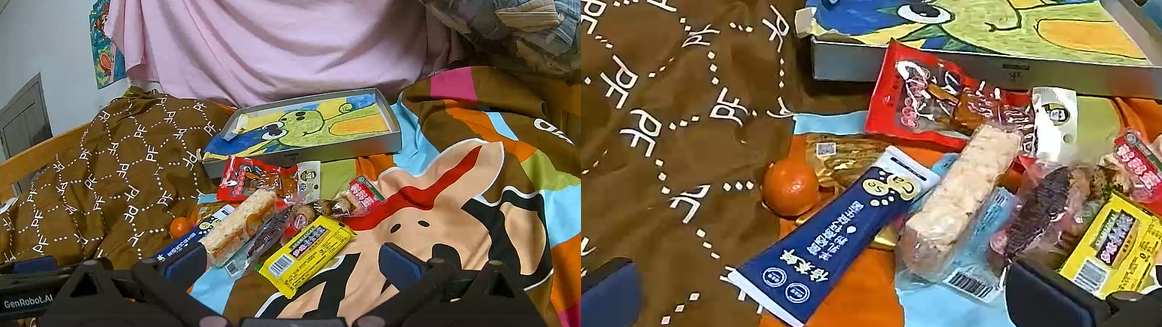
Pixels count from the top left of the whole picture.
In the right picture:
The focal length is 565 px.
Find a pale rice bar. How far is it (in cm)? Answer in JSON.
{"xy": [958, 200], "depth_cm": 31.7}
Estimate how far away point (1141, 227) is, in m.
0.320
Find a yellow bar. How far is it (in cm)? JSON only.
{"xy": [1116, 245], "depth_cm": 30.6}
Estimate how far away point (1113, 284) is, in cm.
28.4
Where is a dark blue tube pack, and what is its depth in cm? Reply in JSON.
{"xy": [841, 238], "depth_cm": 30.8}
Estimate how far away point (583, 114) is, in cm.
33.9
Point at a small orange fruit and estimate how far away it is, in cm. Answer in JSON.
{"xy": [790, 189], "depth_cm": 34.5}
